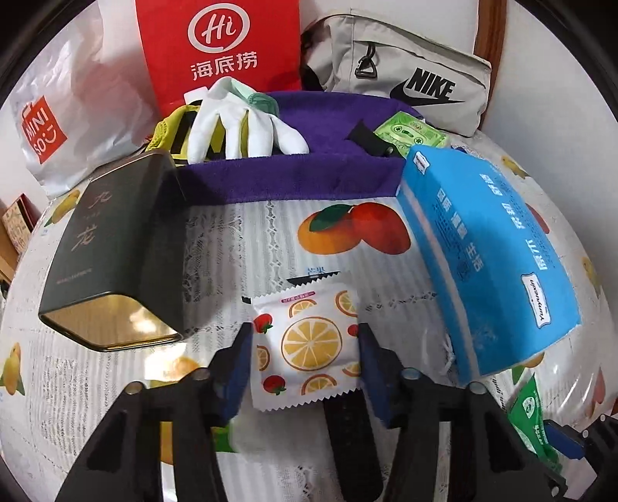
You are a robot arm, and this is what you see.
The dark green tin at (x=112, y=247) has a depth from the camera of 80 mm.
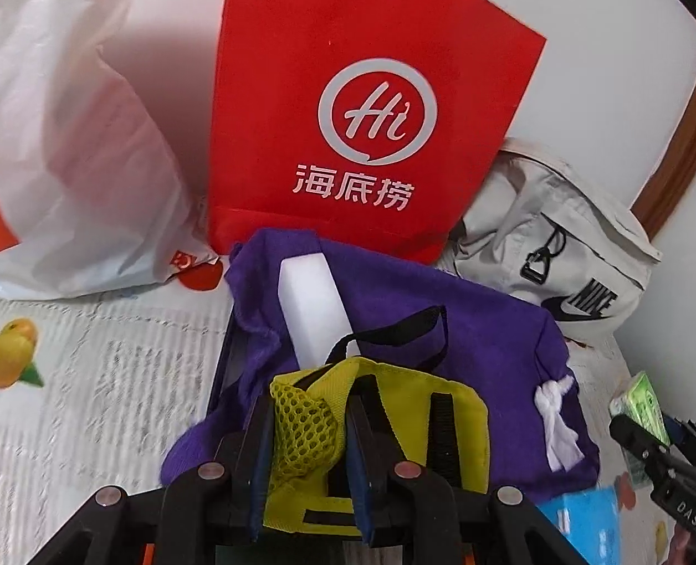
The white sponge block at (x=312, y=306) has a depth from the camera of 206 mm.
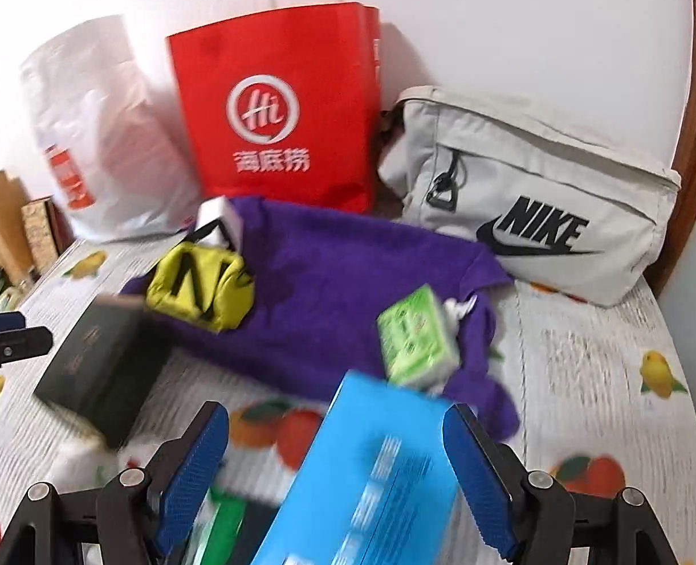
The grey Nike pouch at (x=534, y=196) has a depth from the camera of 303 mm.
